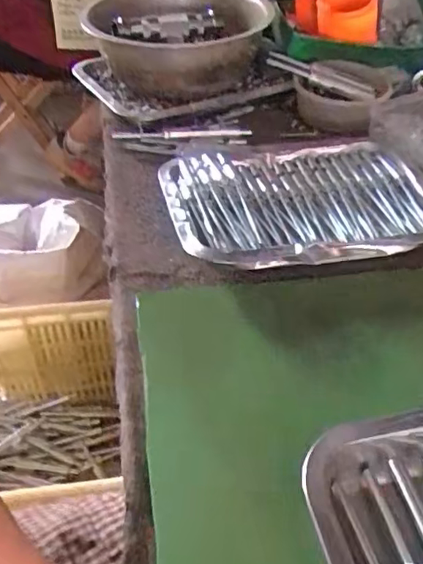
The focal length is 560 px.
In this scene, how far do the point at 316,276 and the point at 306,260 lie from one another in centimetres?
1.8

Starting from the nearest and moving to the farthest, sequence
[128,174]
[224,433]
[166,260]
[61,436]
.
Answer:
[224,433]
[166,260]
[128,174]
[61,436]

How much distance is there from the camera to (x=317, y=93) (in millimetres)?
663

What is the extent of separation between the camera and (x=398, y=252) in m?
0.48

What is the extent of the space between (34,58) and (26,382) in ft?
2.29

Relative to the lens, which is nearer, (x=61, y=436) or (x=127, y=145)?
(x=127, y=145)

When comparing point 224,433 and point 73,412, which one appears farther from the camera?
point 73,412

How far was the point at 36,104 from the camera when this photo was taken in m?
1.45

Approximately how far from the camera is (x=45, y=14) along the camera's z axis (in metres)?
1.15

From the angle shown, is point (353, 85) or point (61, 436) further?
point (61, 436)

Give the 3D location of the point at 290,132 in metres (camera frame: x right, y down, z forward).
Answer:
(0.094, -0.180, 0.667)

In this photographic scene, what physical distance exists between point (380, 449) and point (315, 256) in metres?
0.18

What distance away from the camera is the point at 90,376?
982 mm

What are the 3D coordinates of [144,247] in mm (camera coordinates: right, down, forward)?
(-58, -30, 497)

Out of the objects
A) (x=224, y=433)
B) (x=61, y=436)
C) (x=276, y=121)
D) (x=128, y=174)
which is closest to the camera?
(x=224, y=433)

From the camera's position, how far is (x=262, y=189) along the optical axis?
0.55 m

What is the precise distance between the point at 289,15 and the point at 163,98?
22.0 cm

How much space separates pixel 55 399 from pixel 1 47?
2.630 ft

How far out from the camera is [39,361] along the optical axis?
949 mm

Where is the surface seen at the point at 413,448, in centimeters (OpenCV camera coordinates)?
(12.5, 10.3, 34.7)

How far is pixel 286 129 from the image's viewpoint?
0.67 m

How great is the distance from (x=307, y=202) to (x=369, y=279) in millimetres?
111

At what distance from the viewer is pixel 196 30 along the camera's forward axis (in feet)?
2.25
